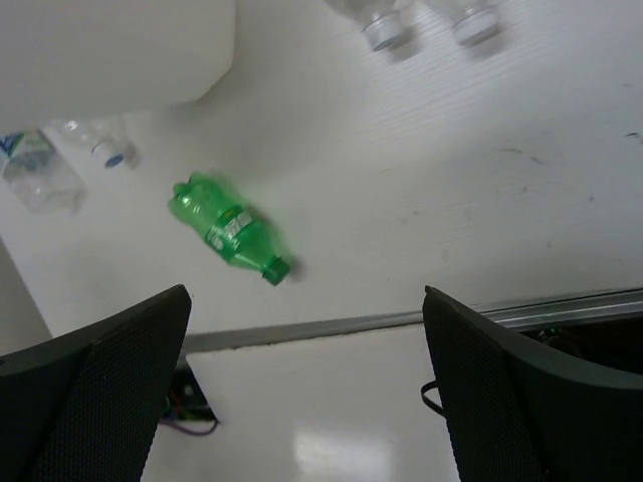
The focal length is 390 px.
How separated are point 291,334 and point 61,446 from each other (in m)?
0.448

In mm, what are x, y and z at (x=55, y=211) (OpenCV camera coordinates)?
(-437, -59, 640)

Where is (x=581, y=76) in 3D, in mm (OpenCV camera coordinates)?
(202, -132, 302)

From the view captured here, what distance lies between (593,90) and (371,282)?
10.39 inches

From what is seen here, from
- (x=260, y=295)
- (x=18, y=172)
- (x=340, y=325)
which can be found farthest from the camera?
(x=18, y=172)

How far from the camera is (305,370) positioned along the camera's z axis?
20.61 inches

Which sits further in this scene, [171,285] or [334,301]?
[171,285]

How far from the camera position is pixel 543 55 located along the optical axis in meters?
0.308

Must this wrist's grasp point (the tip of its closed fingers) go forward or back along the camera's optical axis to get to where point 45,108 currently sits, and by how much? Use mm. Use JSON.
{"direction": "forward", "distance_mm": 117}

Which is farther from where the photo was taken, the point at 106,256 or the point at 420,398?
the point at 106,256

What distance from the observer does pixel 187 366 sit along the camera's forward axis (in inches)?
24.58

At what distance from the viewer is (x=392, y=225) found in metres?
0.408

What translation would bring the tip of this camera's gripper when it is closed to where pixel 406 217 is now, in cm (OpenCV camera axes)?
(9.2, -4.7, 25.0)

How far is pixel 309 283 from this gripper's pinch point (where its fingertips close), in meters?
0.329

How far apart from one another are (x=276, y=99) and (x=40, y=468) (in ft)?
1.289

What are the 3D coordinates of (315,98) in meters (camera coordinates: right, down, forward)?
(-0.006, -0.150, 0.397)

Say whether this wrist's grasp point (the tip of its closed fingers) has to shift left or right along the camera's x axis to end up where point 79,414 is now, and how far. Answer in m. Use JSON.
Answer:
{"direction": "left", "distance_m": 0.045}

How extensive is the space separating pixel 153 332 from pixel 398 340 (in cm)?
36.9

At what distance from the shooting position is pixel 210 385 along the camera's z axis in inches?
24.33

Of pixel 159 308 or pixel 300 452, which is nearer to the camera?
pixel 159 308

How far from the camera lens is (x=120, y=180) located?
1.816ft

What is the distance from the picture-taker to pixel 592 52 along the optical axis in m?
0.295

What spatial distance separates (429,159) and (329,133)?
4.13 inches

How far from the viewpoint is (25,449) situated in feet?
0.225

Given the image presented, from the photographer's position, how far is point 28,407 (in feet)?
0.223

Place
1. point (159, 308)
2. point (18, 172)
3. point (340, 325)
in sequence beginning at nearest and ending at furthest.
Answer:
point (159, 308)
point (340, 325)
point (18, 172)

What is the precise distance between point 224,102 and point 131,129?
0.157 m
